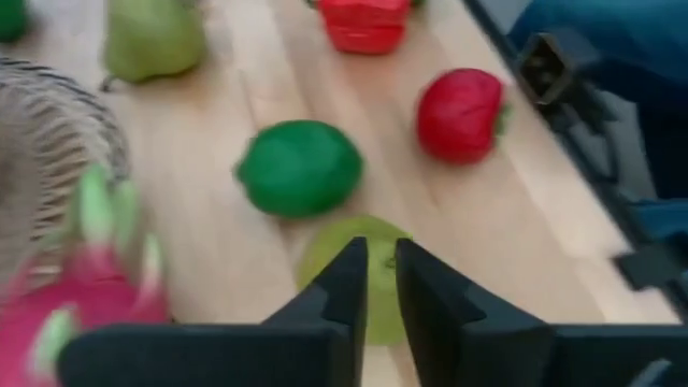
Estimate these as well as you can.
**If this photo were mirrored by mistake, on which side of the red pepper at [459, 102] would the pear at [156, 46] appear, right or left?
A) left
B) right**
B)

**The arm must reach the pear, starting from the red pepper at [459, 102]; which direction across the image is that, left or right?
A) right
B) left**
B)

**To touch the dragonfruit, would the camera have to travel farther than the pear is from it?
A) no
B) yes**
A)

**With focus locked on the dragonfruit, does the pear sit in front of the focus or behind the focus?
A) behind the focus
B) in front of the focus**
A)

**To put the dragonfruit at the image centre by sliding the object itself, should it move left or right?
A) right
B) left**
A)

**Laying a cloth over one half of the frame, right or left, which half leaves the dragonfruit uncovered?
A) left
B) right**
B)

